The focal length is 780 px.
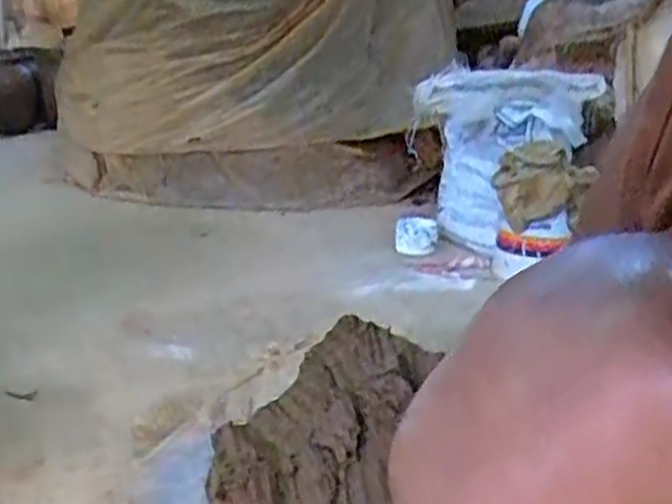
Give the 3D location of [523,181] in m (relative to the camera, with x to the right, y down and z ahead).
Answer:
(0.378, -0.143, 1.585)

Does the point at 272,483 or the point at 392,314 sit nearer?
the point at 272,483

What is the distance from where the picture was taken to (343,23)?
205.8 centimetres

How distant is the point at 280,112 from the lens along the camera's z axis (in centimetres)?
216.9

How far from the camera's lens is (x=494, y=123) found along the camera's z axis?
1.666 meters

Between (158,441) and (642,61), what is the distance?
4.281 feet

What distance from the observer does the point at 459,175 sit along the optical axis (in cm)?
182.2

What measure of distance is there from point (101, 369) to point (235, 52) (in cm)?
115.7

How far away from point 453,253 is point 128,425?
35.83 inches

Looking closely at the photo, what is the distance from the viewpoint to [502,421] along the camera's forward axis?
0.691ft

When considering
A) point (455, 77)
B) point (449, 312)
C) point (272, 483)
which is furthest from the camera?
point (455, 77)

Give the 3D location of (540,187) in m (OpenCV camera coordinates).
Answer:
(0.412, -0.130, 1.582)

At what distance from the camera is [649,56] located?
1667 mm

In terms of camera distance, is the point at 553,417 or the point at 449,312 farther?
the point at 449,312

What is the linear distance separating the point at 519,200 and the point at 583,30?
54.3 cm

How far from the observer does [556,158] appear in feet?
5.306

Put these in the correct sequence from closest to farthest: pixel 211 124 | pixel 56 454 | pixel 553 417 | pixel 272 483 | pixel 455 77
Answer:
pixel 553 417, pixel 272 483, pixel 56 454, pixel 455 77, pixel 211 124

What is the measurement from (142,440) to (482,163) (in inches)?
44.03

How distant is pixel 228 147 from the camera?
2.147 metres

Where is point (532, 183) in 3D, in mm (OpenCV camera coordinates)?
(396, -139, 1585)

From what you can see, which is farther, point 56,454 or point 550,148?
point 550,148

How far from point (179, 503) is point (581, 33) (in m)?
1.442

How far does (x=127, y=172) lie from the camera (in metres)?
2.346
